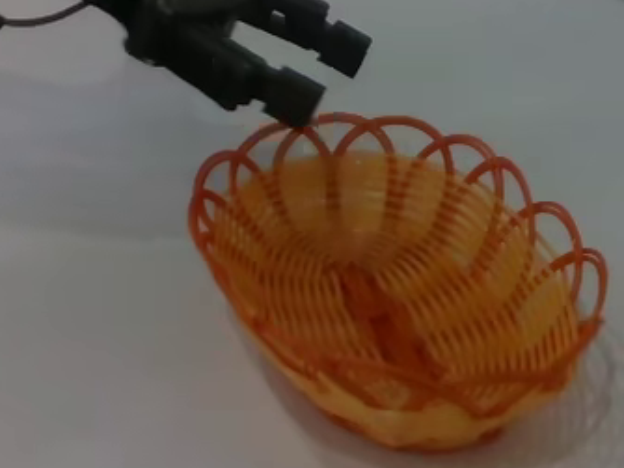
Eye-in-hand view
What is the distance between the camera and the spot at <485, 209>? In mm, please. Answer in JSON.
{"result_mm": 418}
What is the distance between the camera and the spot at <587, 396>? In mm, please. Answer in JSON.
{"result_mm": 368}
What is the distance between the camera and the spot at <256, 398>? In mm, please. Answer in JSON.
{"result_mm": 378}
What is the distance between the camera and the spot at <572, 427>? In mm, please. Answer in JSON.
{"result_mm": 355}
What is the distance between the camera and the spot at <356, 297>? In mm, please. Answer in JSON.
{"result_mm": 414}
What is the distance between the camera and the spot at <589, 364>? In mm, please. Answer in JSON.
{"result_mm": 382}
